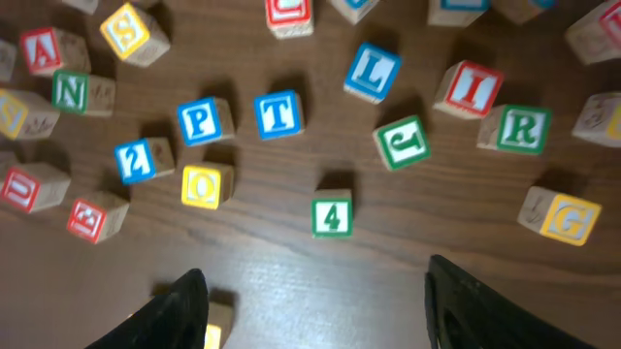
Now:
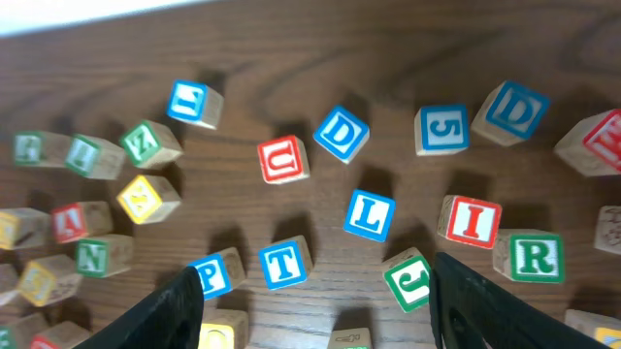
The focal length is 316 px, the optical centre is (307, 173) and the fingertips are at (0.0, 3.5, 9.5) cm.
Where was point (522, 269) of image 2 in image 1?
[507, 138]
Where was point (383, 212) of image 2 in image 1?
[387, 71]
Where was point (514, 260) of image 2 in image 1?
[502, 130]
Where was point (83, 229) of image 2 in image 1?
[59, 59]
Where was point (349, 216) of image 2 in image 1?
[352, 72]
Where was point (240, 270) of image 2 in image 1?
[230, 124]
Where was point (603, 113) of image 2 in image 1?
out of view
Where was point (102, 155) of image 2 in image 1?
out of view
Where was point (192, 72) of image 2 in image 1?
out of view
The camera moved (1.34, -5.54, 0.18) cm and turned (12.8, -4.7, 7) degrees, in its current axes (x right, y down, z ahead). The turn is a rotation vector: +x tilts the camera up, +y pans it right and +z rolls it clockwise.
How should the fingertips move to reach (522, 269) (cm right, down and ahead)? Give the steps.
Match in image 1: (507, 138)
Lens distortion: small
Without the rotation = (507, 138) rotated by (-12.8, 4.7, -7) degrees = (542, 182)
Disparity in y = 182 − 269 = -87 px
Pixels from centre = 182 − 173 = 9 px
Depth = (focal length × move down − pixels from centre × move ahead) ÷ disparity = (316 × (-5.54) − 9 × 0.18) ÷ (-87) = (-1750.64 − 1.62) ÷ (-87) = -1752.26 ÷ (-87) = 20.1 cm
Right of the camera ≈ 13.9 cm
Down from the camera ≈ 6.2 cm
Offset = (right, down, depth) − fingertips = (13.9, 6.2, 20.1) − (0.0, 3.5, 9.5) = (13.9, 2.7, 10.6) cm
If I closed now, would that point be between the fingertips? no
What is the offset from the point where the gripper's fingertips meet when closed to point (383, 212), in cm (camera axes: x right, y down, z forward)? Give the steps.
Match in image 1: (387, 71)
Lens distortion: small
Without the rotation = (387, 71) rotated by (-12.8, 4.7, -7) degrees = (402, 133)
Disparity in y = 133 − 212 = -79 px
Pixels from centre = 133 − 173 = -40 px
Depth = (focal length × move down − pixels from centre × move ahead) ÷ disparity = (316 × (-5.54) − (-40) × 0.18) ÷ (-79) = (-1750.64 − (-7.2)) ÷ (-79) = -1743.44 ÷ (-79) = 22.1 cm
Right of the camera = (x − centre x) × depth ÷ focal length = (383 − 307) × 22.1 ÷ 316 = 5.3 cm
Down from the camera = (y − centre y) × depth ÷ focal length = (212 − 173) × 22.1 ÷ 316 = 2.7 cm
Offset = (right, down, depth) − fingertips = (5.3, 2.7, 22.1) − (0.0, 3.5, 9.5) = (5.3, -0.8, 12.6) cm
If I closed now, would that point be between the fingertips? no
